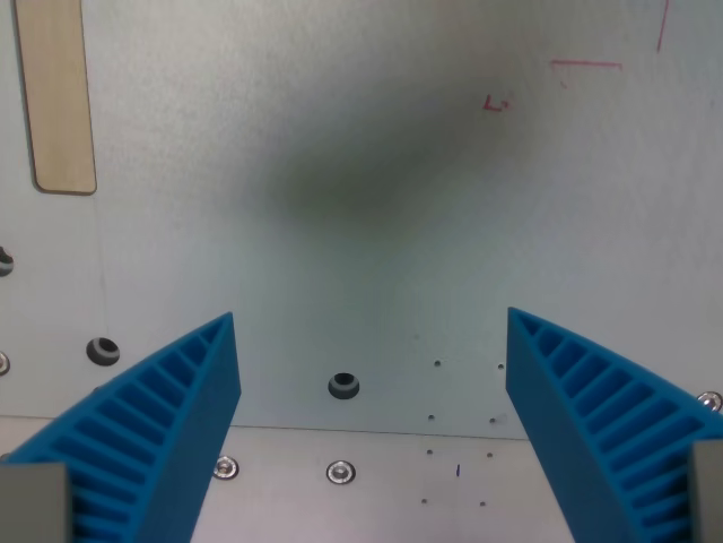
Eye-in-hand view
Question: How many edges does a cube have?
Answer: Twelve edges.

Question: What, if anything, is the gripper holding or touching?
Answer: Nothing.

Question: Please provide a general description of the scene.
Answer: Two blue, ribbed gripper fingers extend over a pale grey-white surface that has several holes and metal fasteners near its lower edge. A flat, light wooden piece with rounded corners lies at the upper left, and a few red marks appear at the upper right. The space between the fingers is empty.

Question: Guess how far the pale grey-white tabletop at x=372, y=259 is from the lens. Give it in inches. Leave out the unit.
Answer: 11.4

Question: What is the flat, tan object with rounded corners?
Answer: A light wooden strip.

